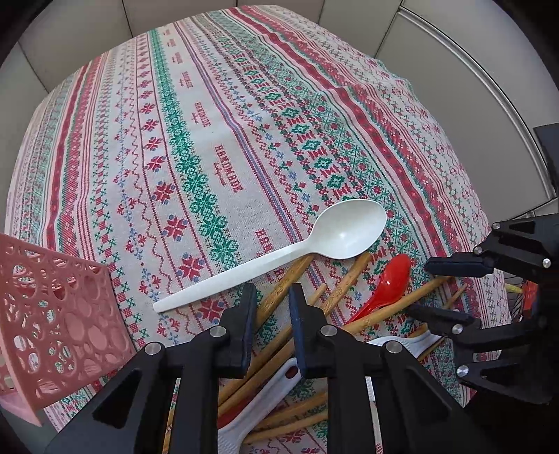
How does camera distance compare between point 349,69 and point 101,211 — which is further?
point 349,69

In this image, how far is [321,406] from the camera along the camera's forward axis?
0.371 feet

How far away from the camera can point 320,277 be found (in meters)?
0.14

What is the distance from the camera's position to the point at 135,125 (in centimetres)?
15.6

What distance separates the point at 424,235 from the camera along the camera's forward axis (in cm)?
15.2

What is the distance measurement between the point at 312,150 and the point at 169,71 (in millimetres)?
205

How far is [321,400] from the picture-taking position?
0.365 feet

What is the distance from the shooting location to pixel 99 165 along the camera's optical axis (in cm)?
14.2

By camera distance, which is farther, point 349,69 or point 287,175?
point 349,69

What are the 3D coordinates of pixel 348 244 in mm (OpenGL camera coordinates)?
(50, -6, -136)

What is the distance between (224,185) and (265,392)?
0.14 m

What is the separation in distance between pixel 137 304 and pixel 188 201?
7.9 cm

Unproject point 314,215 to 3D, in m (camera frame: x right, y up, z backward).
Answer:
(0.028, 0.014, -0.144)

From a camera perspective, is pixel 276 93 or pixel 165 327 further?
pixel 276 93

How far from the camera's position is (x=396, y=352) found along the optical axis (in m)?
0.06

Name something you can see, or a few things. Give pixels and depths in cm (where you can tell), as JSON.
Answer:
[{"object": "white plastic spoon", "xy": [279, 255], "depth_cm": 13.2}, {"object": "worktop", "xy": [196, 115], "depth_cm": 16.2}, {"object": "pink perforated basket", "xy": [52, 314]}]

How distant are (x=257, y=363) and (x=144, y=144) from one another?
0.19 meters

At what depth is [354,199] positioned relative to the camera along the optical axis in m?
0.14
